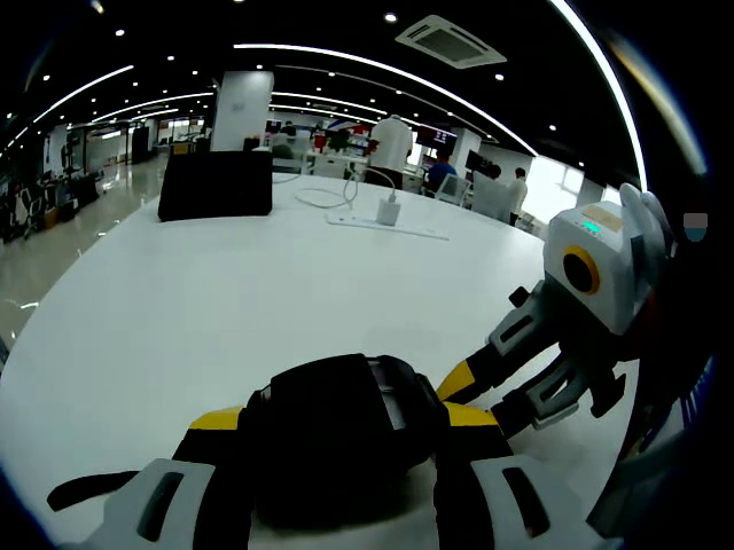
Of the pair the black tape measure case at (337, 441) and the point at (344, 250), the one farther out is the point at (344, 250).
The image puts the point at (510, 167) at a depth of 4.8 m.
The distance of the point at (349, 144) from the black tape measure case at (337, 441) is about 3.9 m.
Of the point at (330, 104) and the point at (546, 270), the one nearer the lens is the point at (546, 270).
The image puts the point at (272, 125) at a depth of 4.9 m.
